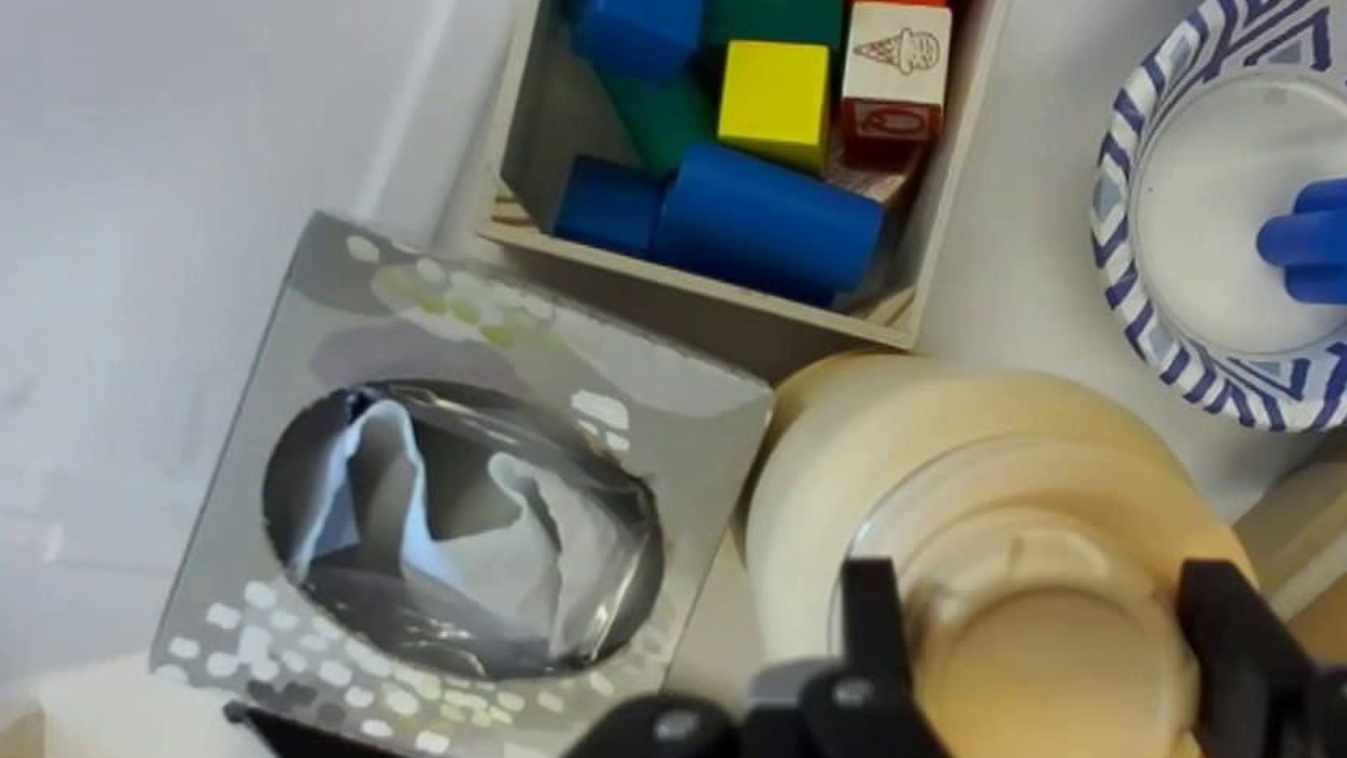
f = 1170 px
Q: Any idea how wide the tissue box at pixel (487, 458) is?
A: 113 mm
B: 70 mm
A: A
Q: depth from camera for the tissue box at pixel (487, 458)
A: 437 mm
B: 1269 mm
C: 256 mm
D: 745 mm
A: C
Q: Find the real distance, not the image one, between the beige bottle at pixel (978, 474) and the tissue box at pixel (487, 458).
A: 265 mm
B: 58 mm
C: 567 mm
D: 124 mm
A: D
